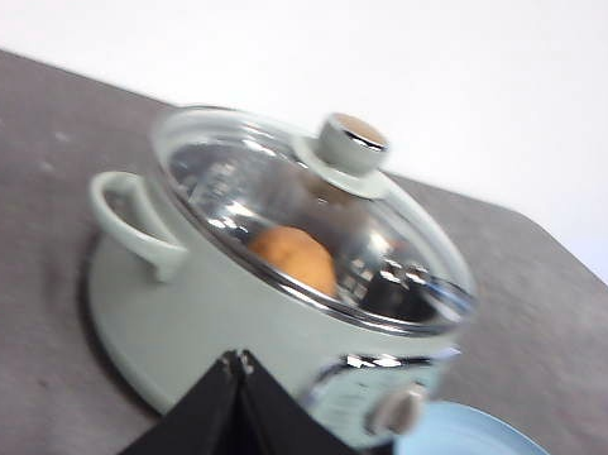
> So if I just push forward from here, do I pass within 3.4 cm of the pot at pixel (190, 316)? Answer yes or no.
No
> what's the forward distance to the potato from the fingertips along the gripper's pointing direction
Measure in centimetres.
23.4
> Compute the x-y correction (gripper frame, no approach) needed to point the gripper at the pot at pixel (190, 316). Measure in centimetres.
2.5 to the left, 6.6 down
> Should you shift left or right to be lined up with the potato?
right
